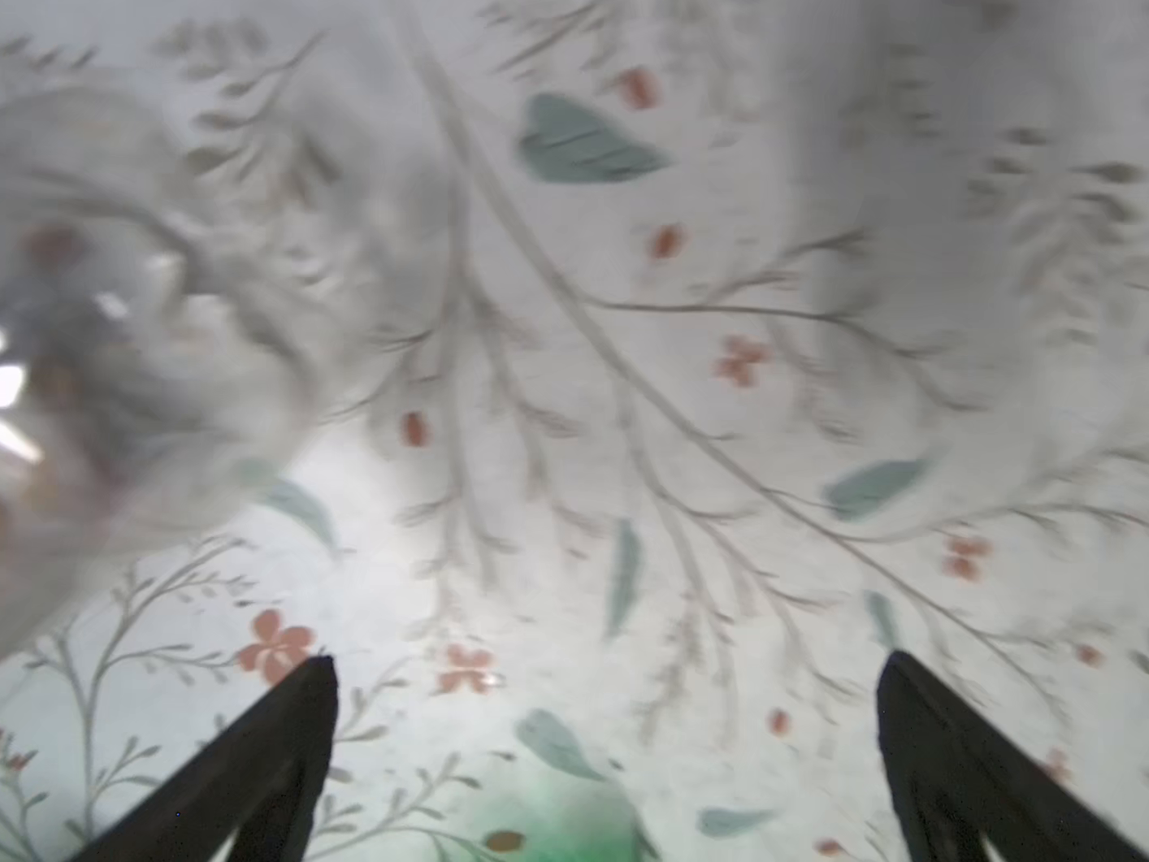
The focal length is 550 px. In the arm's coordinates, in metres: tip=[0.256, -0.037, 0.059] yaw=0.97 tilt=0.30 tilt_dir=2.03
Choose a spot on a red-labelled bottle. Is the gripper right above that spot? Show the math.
Red-labelled bottle: at (18, 361)
Spot straight below the gripper: (576, 546)
Error right in the image ≈ -0.116 m
Error up in the image ≈ 0.049 m
Image right, in the arm's axes = (cos(yaw), sin(yaw)) = (cos(0.97), sin(0.97)) = (0.565, 0.825)
Image up, in the arm's axes = (-sin(yaw), cos(yaw)) = (-0.825, 0.565)
Move = error right * image right + error up * image up = -0.116 * (0.565, 0.825) + 0.049 * (-0.825, 0.565) = (-0.106, -0.068) m
Target = tip + move = (0.256, -0.037) + (-0.106, -0.068) = (0.150, -0.105) m
Distance to move = sqrt((-0.106)^2 + (-0.068)^2) = 0.126 m
Lined up (within 0.02 m)? 0.126 >= 0.02, so no
